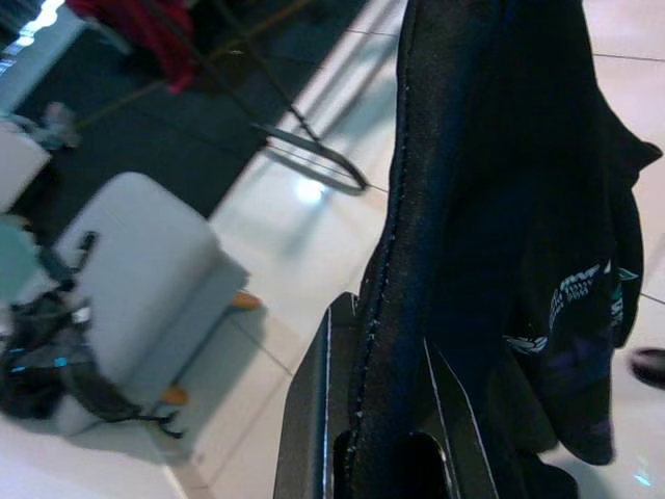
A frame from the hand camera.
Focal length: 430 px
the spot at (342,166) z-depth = 1.12 m
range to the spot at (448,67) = 0.07 m
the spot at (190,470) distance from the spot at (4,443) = 0.39 m
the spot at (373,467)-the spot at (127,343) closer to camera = the spot at (373,467)
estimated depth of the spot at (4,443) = 0.79 m
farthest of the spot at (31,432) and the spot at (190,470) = the spot at (190,470)
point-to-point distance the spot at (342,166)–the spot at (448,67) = 1.06 m
